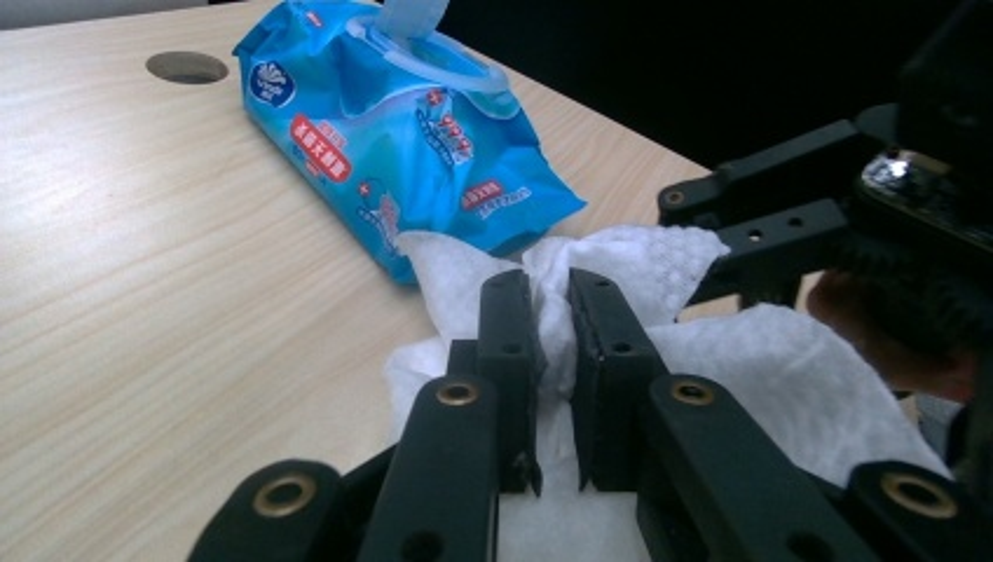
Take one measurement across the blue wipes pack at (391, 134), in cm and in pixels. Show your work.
Real span ≈ 11.8 cm
Edges: (318, 192), (485, 63)
Span in the image = √((485 - 318)² + (192 - 63)²) = 211 px
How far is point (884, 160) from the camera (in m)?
0.13
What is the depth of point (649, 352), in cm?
7.7
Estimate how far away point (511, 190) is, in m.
0.28
